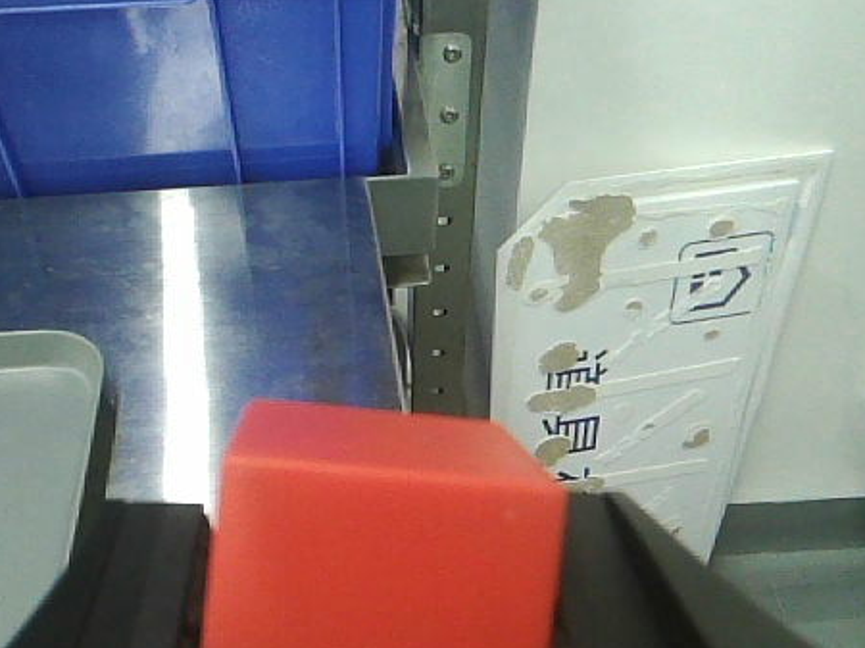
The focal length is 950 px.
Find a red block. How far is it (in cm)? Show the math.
Pixel: (389, 545)
Edges: (208, 593), (551, 626)
Size in pixels = √((551 - 208)² + (626 - 593)²) = 345 px
Actual size ≈ 3.1 cm
Distance from the camera = focal length × actual size / size in pixels = 950 × 3.1 / 345 = 8.5 cm
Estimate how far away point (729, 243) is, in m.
0.928
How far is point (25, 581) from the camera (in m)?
0.368
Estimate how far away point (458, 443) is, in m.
0.101
